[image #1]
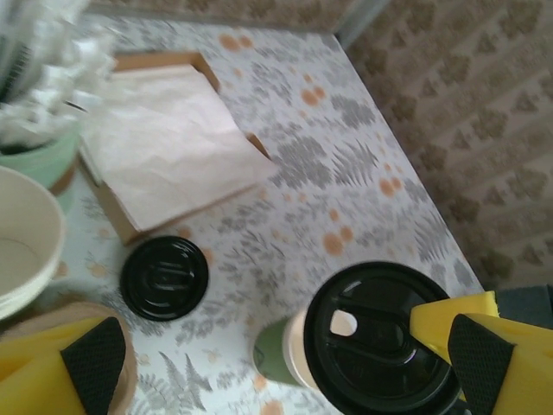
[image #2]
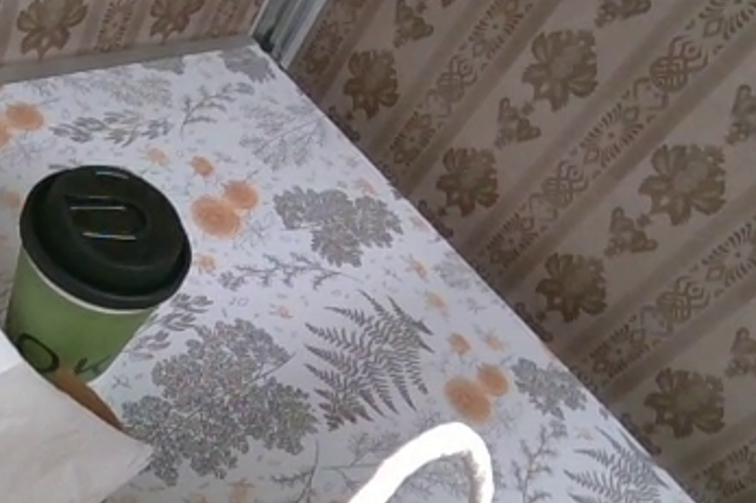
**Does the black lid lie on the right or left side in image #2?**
left

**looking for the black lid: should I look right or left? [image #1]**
left

